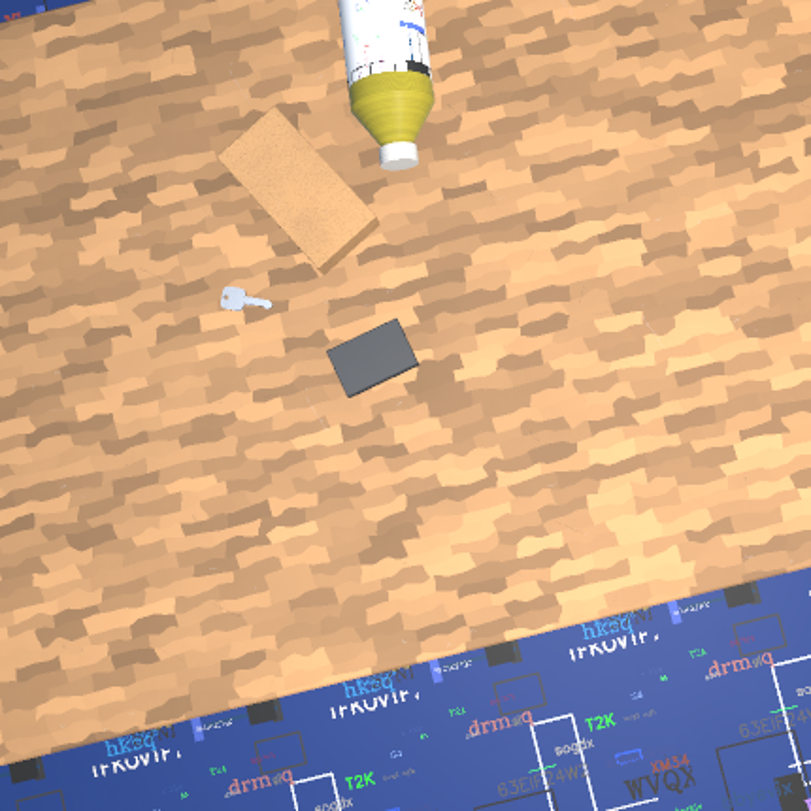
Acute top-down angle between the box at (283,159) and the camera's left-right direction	48 deg
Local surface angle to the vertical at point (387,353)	90 deg
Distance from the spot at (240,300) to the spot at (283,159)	0.118 m
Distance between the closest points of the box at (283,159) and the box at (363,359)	0.059 m
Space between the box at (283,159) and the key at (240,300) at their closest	0.046 m
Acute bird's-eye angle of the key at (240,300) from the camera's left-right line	10 deg
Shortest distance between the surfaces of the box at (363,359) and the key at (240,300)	0.060 m
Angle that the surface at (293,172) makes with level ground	0 deg
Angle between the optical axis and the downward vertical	4 deg
